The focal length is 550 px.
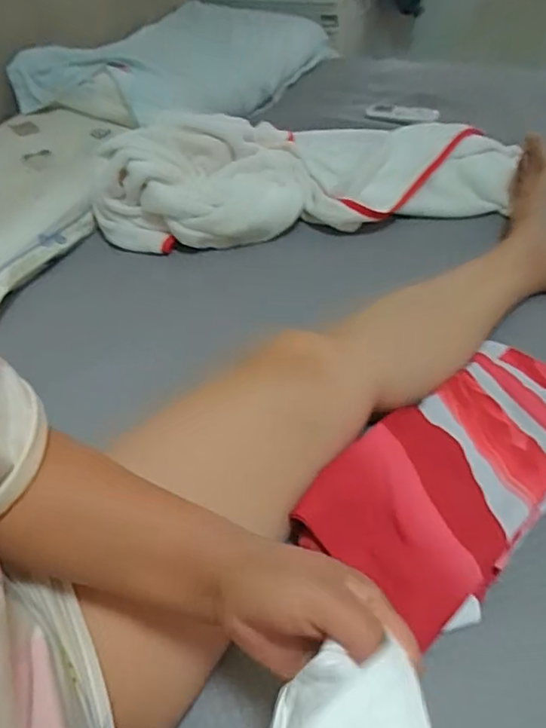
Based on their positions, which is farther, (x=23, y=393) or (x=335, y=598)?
(x=23, y=393)

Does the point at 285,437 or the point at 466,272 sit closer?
the point at 285,437

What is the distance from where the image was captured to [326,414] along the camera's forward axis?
545 mm

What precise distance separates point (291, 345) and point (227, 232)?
0.34 m

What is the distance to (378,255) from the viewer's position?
2.757 feet

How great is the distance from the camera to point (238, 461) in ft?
1.76

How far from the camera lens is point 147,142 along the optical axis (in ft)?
2.52

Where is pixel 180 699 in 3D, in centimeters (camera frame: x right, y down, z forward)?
(-6.8, 24.6, 40.1)

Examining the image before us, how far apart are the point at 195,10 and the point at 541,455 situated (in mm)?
1354

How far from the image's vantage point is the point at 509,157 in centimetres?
86.9

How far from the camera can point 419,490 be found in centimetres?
44.9

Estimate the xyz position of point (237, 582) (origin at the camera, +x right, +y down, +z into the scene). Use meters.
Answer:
(-0.019, 0.117, 0.292)

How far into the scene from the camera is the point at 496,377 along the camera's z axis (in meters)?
0.56

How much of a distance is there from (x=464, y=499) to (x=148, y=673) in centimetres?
28.5

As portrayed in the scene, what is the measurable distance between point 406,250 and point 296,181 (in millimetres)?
197

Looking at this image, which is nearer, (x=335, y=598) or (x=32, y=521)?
(x=335, y=598)

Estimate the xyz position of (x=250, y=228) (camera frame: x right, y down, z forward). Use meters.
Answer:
(-0.033, -0.202, 0.815)

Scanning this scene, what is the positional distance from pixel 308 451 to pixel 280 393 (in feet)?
0.21

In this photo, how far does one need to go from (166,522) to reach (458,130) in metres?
0.82

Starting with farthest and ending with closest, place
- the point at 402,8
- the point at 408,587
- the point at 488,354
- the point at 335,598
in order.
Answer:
the point at 402,8
the point at 488,354
the point at 408,587
the point at 335,598

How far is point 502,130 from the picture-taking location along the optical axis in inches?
49.03

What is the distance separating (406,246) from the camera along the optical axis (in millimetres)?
833

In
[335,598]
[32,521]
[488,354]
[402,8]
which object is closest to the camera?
[335,598]
